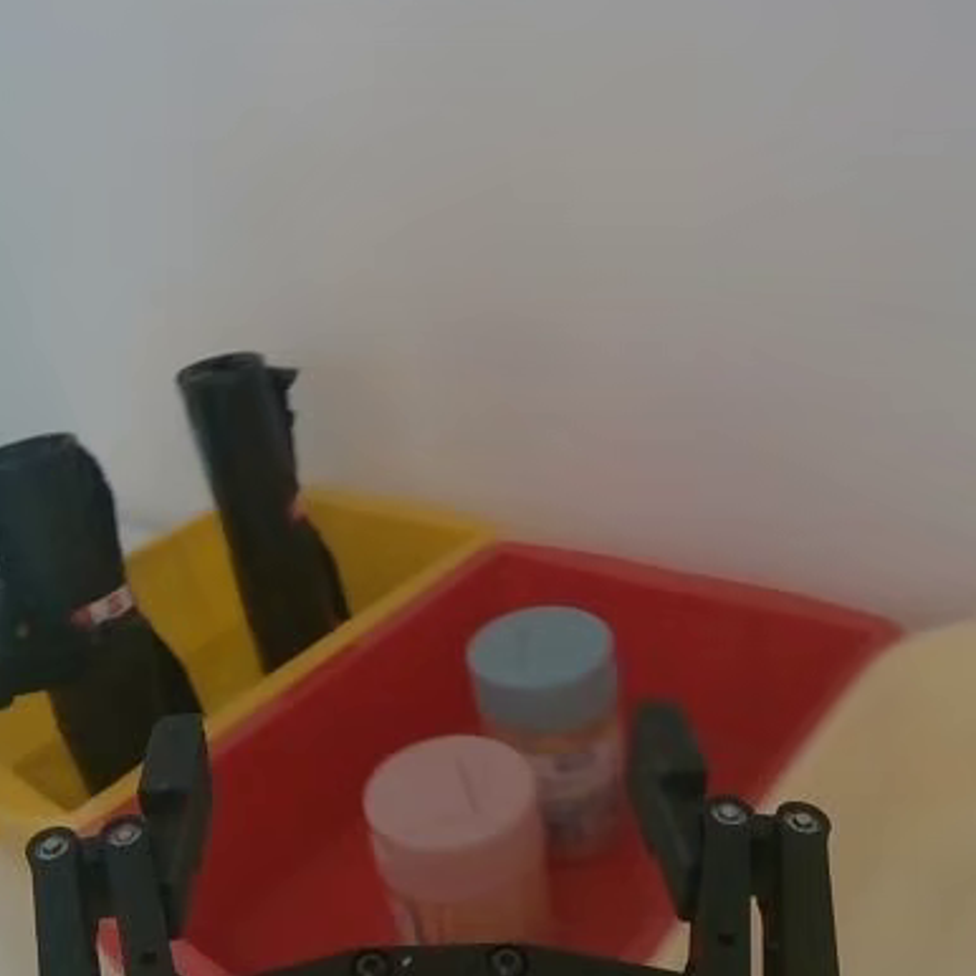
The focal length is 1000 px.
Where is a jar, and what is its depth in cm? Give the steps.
Pixel: (544, 658)
Edges: (535, 607), (568, 858)
Size in the image = sqrt((568 - 535)^2 + (858 - 607)^2) = 253 px
Real size: about 8.7 cm
Distance = focal length * real size / size in the image = 1000 * 8.7 / 253 = 34.4 cm
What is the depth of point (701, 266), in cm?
35.3
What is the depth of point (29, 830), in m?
0.330
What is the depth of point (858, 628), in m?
0.326
